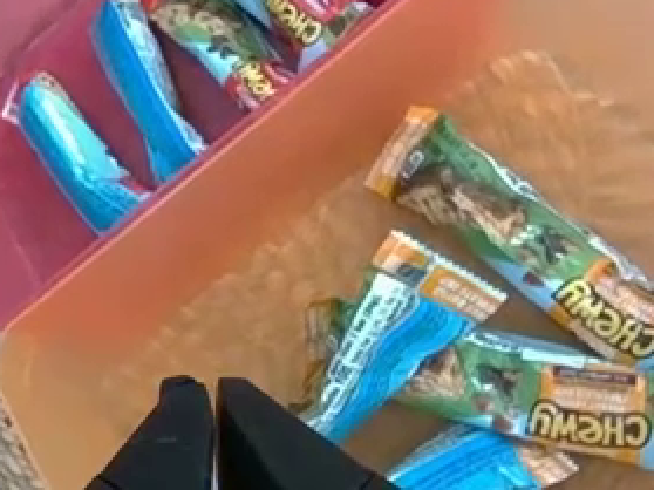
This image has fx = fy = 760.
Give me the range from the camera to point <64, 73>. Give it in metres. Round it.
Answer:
0.39 metres
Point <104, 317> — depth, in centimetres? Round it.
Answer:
30 centimetres
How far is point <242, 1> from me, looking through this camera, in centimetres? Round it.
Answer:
35 centimetres
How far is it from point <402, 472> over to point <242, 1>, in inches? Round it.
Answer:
8 inches
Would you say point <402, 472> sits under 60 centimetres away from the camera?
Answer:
yes
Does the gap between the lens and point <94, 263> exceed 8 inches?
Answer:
yes
